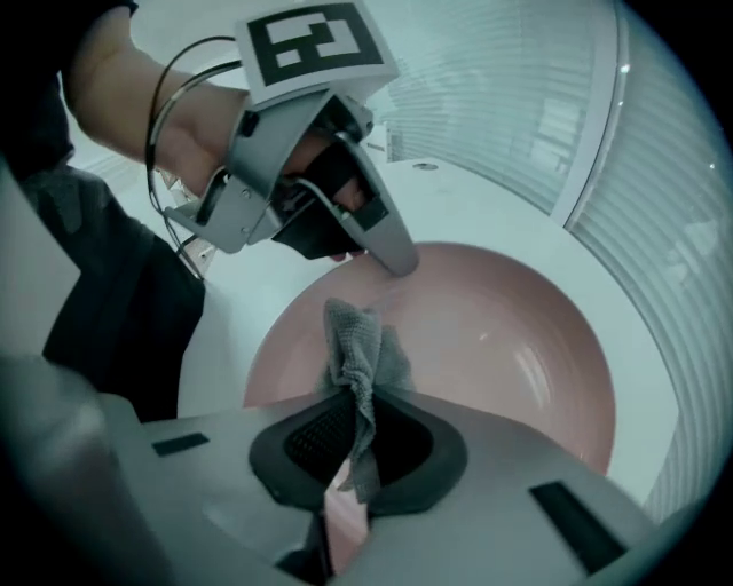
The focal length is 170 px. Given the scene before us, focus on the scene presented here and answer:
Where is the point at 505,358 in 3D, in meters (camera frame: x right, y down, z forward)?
(0.106, 0.048, 0.108)

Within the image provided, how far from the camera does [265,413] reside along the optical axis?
0.210 feet

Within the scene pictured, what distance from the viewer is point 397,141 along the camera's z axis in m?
0.583

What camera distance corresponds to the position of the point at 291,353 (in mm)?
125

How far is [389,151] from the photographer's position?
628 mm

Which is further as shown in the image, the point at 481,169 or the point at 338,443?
the point at 481,169

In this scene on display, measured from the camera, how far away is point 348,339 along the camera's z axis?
0.346ft

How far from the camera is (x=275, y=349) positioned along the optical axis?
119 mm

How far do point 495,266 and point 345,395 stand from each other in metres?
0.147

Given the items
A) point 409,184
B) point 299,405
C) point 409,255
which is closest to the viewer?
point 299,405

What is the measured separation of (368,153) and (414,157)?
15.60 inches

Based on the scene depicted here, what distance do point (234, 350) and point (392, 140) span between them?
0.878 meters

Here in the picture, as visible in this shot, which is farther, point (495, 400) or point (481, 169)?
point (481, 169)

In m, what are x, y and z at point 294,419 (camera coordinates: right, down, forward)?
(-0.031, 0.054, 0.063)

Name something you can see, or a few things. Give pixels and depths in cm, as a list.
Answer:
- grey cloth (357,342): 10.5 cm

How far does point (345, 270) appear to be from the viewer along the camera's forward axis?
144 mm

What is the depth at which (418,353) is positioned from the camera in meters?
0.125

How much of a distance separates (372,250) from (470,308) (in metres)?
0.094
